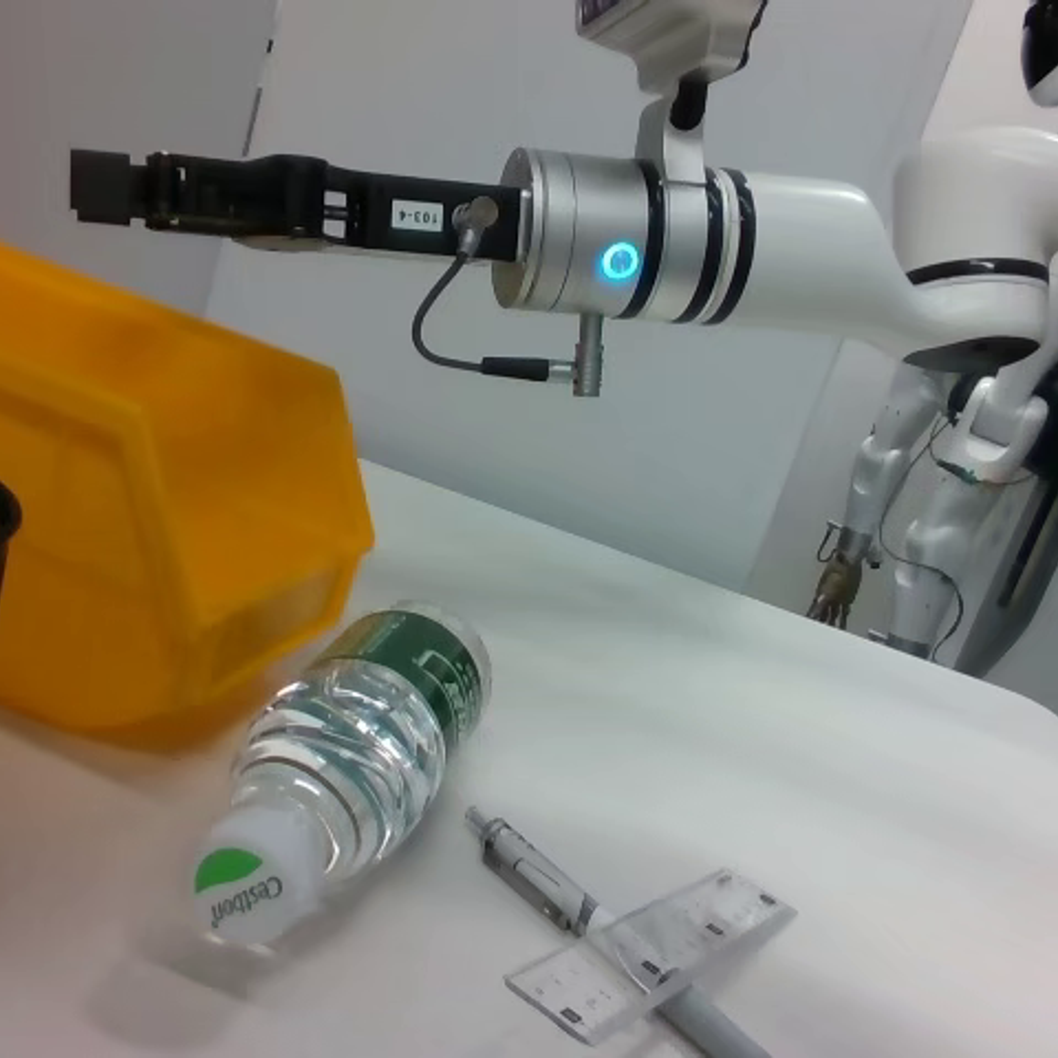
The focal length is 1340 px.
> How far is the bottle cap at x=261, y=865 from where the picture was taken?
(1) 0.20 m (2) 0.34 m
2
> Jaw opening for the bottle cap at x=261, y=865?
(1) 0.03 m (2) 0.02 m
1
